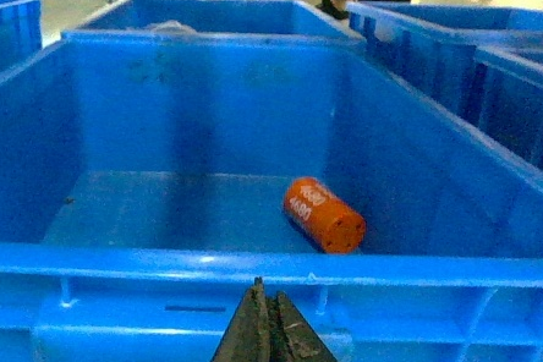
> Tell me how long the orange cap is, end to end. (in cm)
8.5 centimetres.
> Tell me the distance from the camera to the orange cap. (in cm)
43.9 centimetres.
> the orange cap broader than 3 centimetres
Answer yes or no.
Yes.
